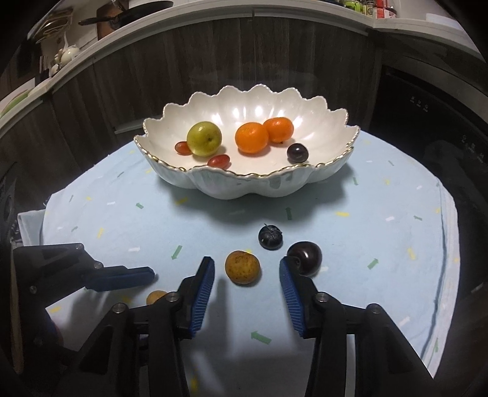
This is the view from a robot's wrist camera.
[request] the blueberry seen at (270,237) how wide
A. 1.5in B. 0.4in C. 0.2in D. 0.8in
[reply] D
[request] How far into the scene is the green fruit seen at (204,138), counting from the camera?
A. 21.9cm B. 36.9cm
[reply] A
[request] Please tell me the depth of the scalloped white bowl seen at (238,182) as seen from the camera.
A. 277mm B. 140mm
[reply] B
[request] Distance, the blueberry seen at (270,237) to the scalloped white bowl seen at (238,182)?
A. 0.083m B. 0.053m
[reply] B
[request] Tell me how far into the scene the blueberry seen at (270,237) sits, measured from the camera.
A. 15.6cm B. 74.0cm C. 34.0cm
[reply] A
